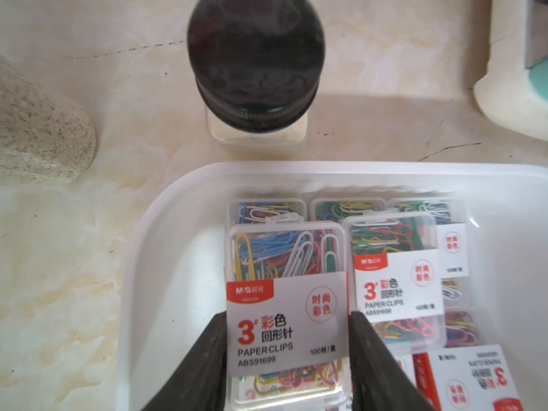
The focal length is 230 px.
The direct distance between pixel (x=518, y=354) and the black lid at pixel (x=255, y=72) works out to 23.3 centimetres.
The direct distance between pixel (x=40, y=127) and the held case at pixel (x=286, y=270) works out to 14.4 centimetres.
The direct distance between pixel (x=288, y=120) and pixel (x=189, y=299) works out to 12.5 centimetres.
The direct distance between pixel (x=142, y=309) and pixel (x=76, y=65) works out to 16.8 centimetres.
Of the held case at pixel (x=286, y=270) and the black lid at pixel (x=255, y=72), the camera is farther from the held case.
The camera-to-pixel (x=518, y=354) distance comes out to 15.2 centimetres.
